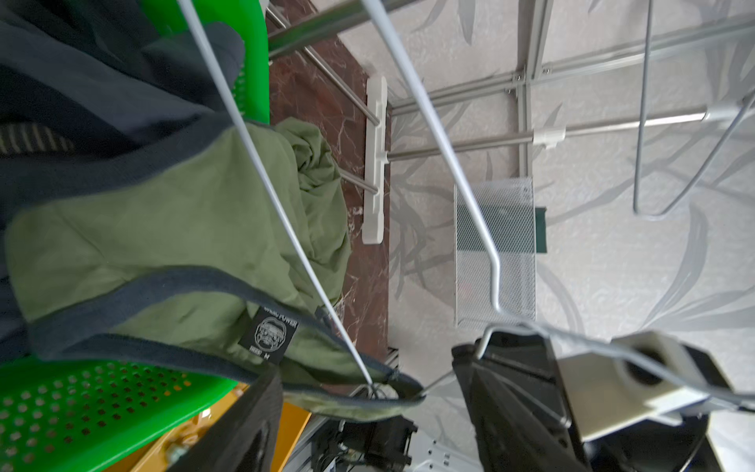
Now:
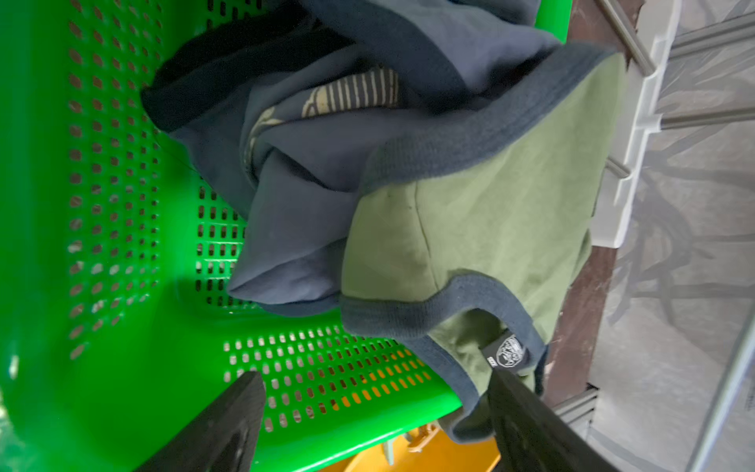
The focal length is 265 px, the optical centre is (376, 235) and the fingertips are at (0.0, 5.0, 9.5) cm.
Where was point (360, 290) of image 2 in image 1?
[40, 308]
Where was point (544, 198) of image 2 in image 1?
[231, 208]
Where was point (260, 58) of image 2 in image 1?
out of view
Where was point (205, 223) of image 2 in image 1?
out of view
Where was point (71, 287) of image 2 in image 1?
out of view
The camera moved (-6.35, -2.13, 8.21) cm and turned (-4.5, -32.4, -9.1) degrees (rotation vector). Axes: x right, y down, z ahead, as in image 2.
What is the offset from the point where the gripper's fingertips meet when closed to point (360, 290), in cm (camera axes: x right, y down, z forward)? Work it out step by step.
In image 1: (40, 308)
Lens distortion: small
With the camera's turn undone = (40, 308) rotated by (4.5, 32.4, 9.1) degrees = (281, 239)
Parallax in x = 281 − 360 = -79 px
Pixels from centre = 281 − 376 = -95 px
Depth = (focal length × move right − pixels from centre × move ahead) / parallax = (265 × (-6.35) − (-95) × 8.21) / (-79) = (-1682.75 − (-779.95)) / (-79) = -902.8 / (-79) = 11.4 cm
Right of the camera ≈ -0.7 cm
Down from the camera ≈ 2.2 cm
From the fingertips = (right, down, depth) − fingertips = (-0.7, 2.2, 11.4) − (0.0, 5.0, 9.5) = (-0.7, -2.8, 1.9) cm
Between the fingers? no
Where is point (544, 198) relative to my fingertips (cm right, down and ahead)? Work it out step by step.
In image 1: (231, 208)
Lens distortion: small
With the camera's turn undone = (231, 208) rotated by (4.5, 32.4, 9.1) degrees = (399, 182)
Parallax in x = 399 − 544 = -145 px
Pixels from centre = 399 − 376 = 23 px
Depth = (focal length × move right − pixels from centre × move ahead) / parallax = (265 × (-6.35) − 23 × 8.21) / (-145) = (-1682.75 − 188.83) / (-145) = -1871.58 / (-145) = 12.9 cm
Right of the camera = (x − centre x) × depth / focal length = (544 − 376) × 12.9 / 265 = 8.2 cm
Down from the camera = (y − centre y) × depth / focal length = (198 − 235) × 12.9 / 265 = -1.8 cm
From the fingertips = (right, down, depth) − fingertips = (8.2, -1.8, 12.9) − (0.0, 5.0, 9.5) = (8.2, -6.8, 3.4) cm
Between the fingers? no
